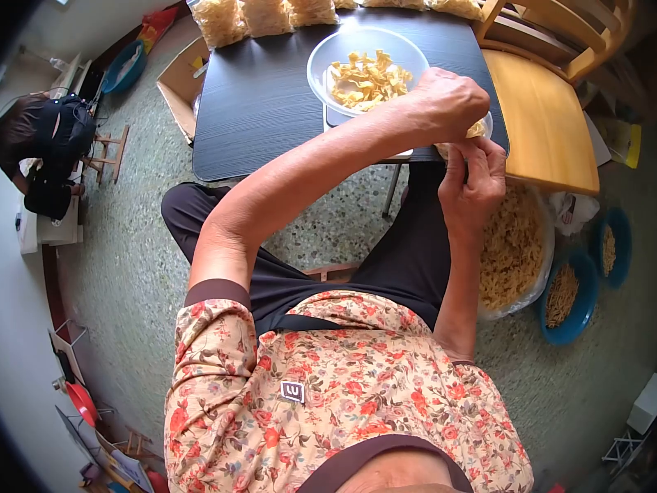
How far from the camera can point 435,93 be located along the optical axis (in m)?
0.190

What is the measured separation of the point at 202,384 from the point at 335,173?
20.8 centimetres

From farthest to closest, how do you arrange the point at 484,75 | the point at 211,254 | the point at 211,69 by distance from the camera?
the point at 211,69, the point at 484,75, the point at 211,254

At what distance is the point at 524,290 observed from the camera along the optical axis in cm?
66.6

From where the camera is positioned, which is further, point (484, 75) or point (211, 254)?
point (484, 75)

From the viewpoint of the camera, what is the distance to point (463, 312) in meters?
0.316

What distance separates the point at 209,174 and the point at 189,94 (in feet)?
2.439

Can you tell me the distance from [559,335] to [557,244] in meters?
0.490

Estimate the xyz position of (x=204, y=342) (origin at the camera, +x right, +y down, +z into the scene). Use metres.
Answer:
(-0.096, 0.074, 0.168)

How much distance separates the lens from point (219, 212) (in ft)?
0.801

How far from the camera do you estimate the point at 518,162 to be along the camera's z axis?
16.47 inches

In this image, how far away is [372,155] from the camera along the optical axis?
0.690ft

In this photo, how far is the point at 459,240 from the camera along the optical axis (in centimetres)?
27.8

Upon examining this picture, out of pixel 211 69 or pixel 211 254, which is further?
pixel 211 69

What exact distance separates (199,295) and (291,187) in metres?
0.126

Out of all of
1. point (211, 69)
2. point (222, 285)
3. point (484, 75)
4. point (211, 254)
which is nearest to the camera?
point (222, 285)

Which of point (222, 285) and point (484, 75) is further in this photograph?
point (484, 75)

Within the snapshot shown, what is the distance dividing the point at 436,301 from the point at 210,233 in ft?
1.199

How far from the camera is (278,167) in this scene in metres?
0.225

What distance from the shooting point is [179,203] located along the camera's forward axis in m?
0.438

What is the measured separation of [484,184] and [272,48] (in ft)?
1.604

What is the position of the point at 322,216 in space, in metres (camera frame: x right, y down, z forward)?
(-0.024, -0.109, 0.904)

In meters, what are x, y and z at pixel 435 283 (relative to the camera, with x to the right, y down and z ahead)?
(0.183, 0.064, 0.403)
